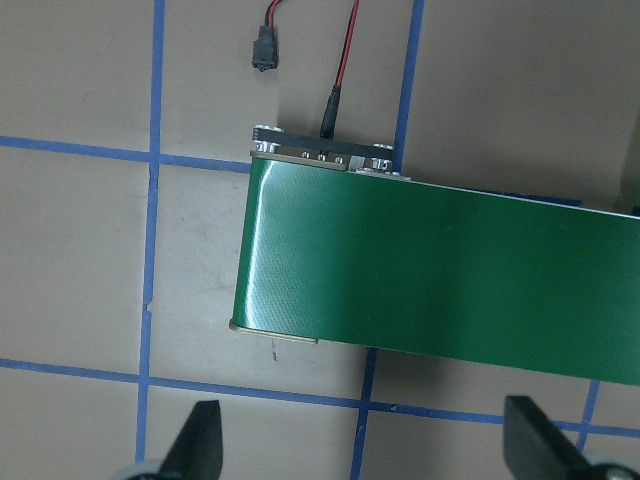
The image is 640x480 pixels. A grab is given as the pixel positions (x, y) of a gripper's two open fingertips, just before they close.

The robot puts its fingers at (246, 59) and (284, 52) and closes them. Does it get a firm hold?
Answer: Yes

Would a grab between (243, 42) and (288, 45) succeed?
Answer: Yes

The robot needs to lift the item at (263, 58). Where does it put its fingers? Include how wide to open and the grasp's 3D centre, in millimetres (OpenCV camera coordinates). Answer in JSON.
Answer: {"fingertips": [[244, 48], [288, 48]], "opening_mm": 42, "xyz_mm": [-53, -183, 440]}

